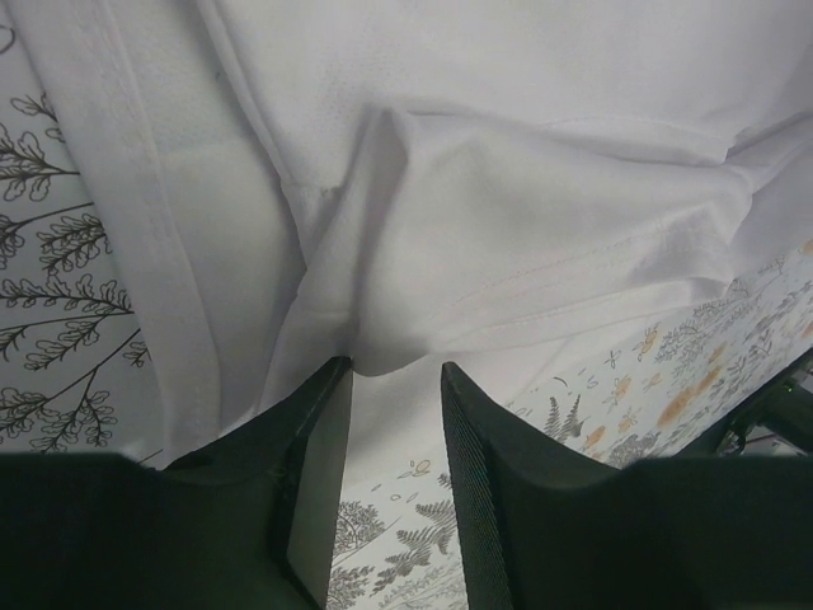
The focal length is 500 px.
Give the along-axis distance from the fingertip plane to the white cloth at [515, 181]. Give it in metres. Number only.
0.027
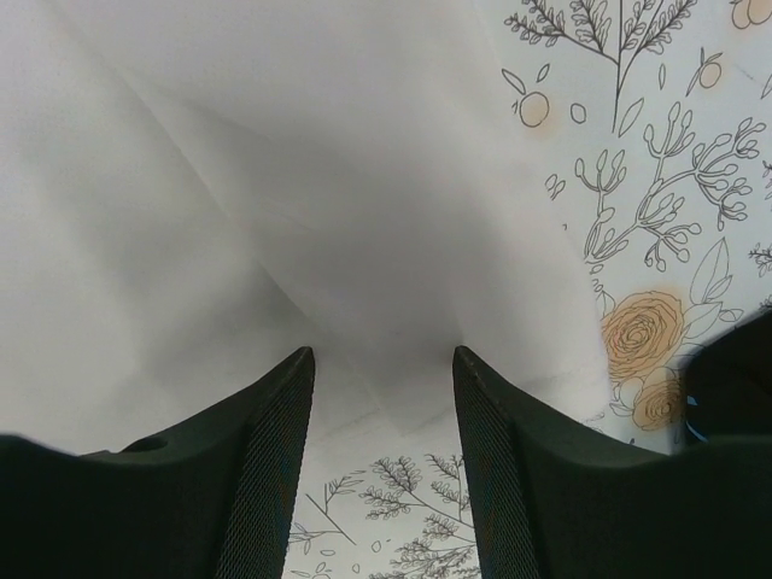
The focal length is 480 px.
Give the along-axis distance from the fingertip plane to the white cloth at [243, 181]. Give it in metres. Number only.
0.022
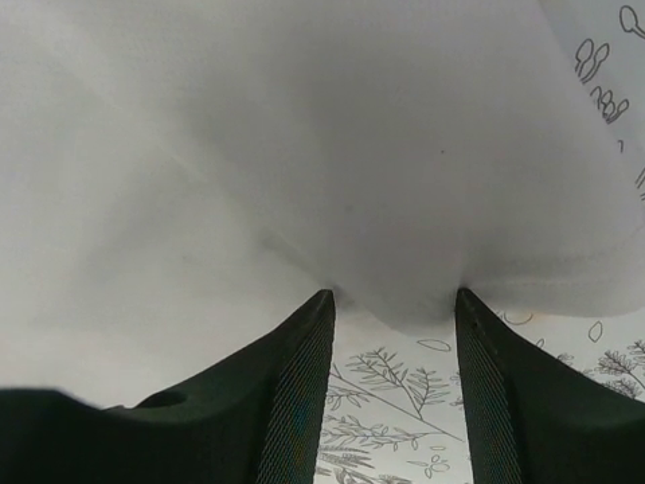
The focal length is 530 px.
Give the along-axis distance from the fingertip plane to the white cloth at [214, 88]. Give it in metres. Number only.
0.010
